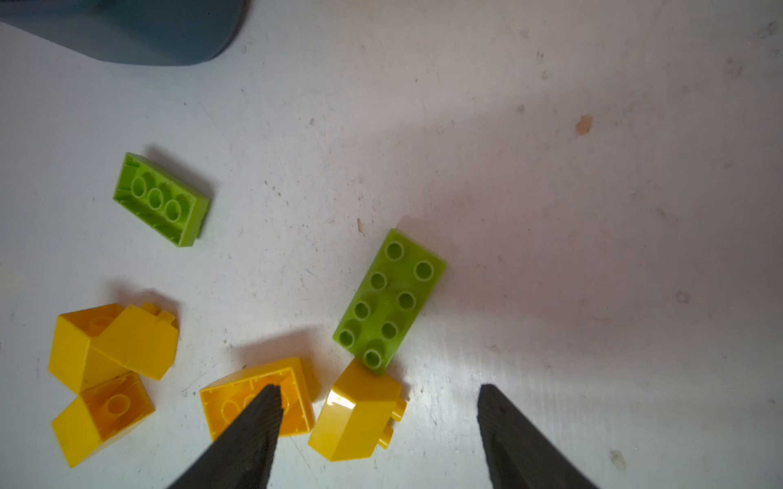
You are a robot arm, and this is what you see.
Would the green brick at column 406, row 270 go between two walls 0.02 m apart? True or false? False.
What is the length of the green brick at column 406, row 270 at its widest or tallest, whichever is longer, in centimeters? 6.2
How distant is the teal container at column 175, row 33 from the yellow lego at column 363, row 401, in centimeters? 19.3
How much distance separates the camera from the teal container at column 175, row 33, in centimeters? 13.9
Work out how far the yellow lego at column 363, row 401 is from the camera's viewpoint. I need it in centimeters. 12.0
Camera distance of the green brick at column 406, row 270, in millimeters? 132
